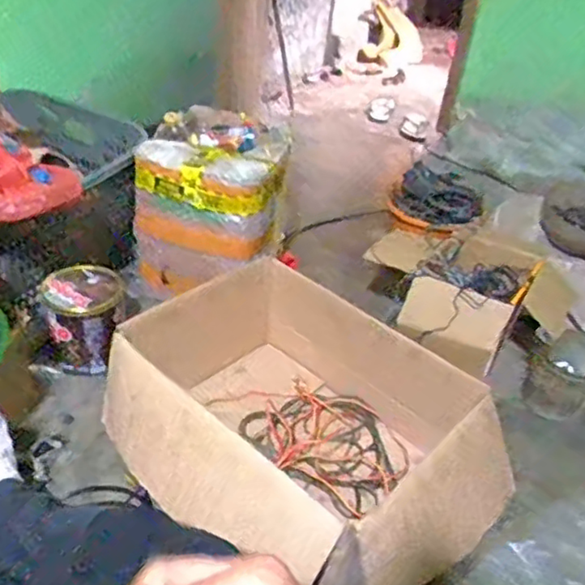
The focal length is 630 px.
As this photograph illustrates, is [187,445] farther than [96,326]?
No

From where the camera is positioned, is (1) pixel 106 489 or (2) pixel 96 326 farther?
(2) pixel 96 326

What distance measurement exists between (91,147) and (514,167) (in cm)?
127.1

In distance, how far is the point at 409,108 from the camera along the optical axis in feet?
8.786

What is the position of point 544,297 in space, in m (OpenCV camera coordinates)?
(0.537, 0.012, 1.343)

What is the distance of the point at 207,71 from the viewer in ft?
5.722

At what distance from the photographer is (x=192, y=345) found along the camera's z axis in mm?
1244

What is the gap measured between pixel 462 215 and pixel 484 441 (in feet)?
2.354

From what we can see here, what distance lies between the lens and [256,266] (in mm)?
1151

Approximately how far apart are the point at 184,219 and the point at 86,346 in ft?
1.040

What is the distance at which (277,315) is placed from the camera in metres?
1.191

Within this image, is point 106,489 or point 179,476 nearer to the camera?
point 179,476

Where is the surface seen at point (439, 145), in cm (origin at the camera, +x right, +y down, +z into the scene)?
(52.8, -52.7, 228.8)

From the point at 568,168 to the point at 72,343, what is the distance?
146.2 centimetres

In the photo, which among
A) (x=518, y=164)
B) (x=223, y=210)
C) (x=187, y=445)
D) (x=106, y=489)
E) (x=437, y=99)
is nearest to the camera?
(x=187, y=445)

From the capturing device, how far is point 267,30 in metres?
2.589

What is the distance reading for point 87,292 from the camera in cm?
118.2

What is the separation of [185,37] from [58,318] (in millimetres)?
921

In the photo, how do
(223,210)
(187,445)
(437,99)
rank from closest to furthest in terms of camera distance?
(187,445) → (223,210) → (437,99)

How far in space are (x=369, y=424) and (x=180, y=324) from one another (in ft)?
1.358

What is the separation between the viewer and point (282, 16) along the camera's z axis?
2744 millimetres

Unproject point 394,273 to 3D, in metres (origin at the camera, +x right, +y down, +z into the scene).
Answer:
(0.205, -0.038, 1.267)

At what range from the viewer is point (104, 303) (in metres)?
1.176
